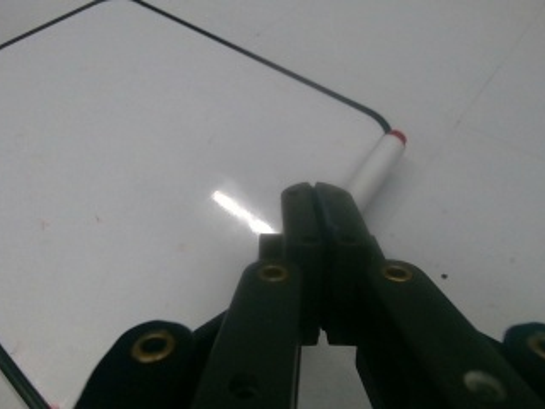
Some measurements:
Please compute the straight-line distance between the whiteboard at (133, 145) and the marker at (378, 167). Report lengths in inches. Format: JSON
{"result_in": 4.0}

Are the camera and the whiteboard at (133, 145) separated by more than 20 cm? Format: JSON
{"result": false}

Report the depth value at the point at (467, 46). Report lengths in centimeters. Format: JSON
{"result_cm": 20.0}

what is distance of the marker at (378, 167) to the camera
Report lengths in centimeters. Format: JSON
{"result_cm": 13.7}

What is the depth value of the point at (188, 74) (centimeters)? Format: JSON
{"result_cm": 18.6}

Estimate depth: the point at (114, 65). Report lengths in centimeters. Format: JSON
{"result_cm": 19.2}

